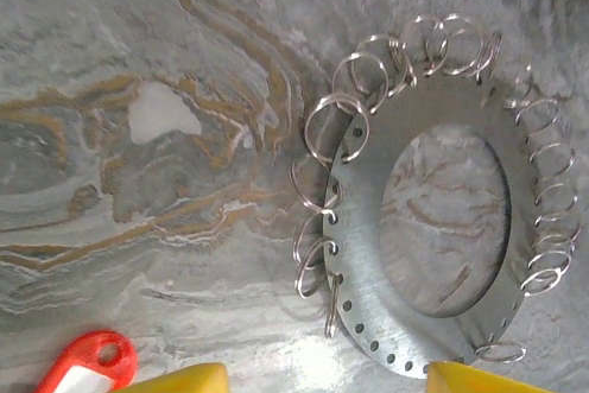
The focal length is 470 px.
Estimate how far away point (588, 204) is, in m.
0.277
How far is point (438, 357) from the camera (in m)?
0.210
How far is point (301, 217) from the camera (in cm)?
16.9
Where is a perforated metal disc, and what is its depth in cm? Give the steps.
Position in the image: (404, 338)
Endpoints: (412, 375), (447, 76)
Span in the image = √((447 - 412)² + (375 - 76)²) = 301 px
Actual span ≈ 13.0 cm
Distance = focal length × actual span / span in the image = 470 × 13.0 / 301 = 20.3 cm
